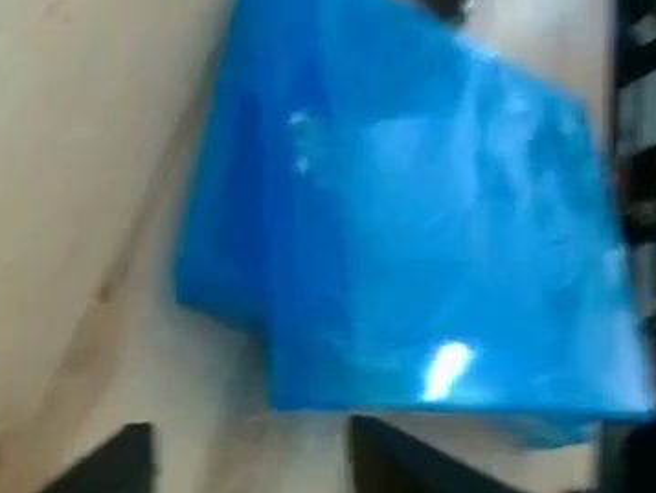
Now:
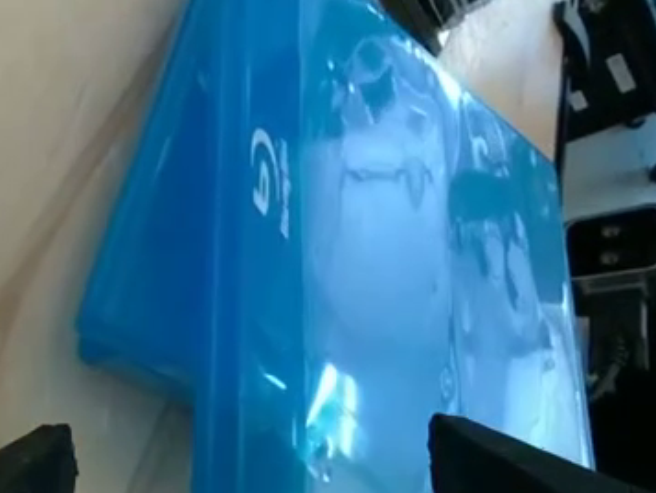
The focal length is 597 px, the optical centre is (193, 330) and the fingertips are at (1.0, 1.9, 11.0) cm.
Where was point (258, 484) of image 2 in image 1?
[320, 375]
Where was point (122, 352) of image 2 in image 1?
[212, 289]
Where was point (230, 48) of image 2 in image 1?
[266, 56]
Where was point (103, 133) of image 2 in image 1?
[176, 138]
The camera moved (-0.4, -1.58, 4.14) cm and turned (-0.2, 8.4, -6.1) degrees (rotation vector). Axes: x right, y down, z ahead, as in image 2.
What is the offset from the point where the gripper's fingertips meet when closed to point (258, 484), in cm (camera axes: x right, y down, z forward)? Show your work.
Match in image 1: (320, 375)
Lens distortion: small
With the camera's turn undone = (320, 375) rotated by (0.2, -8.4, 6.1) degrees = (226, 380)
Parallax in y = 380 - 484 = -104 px
Pixels from centre = 380 - 330 = 50 px
Depth = (focal length · move down - pixels from centre · move ahead) / parallax = (597 · (-1.58) - 50 · 4.14) / (-104) = (-943.26 - 207) / (-104) = -1150.26 / (-104) = 11.1 cm
Right of the camera = (x - centre x) · depth / focal length = (258 - 193) · 11.1 / 597 = 1.2 cm
Down from the camera = (y - centre y) · depth / focal length = (484 - 330) · 11.1 / 597 = 2.9 cm
From the fingertips = (right, down, depth) - fingertips = (1.2, 2.9, 11.1) - (1.0, 1.9, 11.0) = (0.2, 1.0, 0.1) cm
Between the fingers? yes
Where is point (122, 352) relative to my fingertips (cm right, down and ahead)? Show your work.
Match in image 1: (212, 289)
Lens distortion: small
With the camera's turn undone = (212, 289) rotated by (0.2, -8.4, 6.1) degrees = (129, 284)
Parallax in y = 284 - 352 = -68 px
Pixels from centre = 284 - 330 = -46 px
Depth = (focal length · move down - pixels from centre · move ahead) / parallax = (597 · (-1.58) - (-46) · 4.14) / (-68) = (-943.26 - (-190.44)) / (-68) = -752.82 / (-68) = 11.1 cm
Right of the camera = (x - centre x) · depth / focal length = (122 - 193) · 11.1 / 597 = -1.3 cm
Down from the camera = (y - centre y) · depth / focal length = (352 - 330) · 11.1 / 597 = 0.4 cm
From the fingertips = (right, down, depth) - fingertips = (-1.3, 0.4, 11.1) - (1.0, 1.9, 11.0) = (-2.3, -1.5, 0.1) cm
Between the fingers? maybe
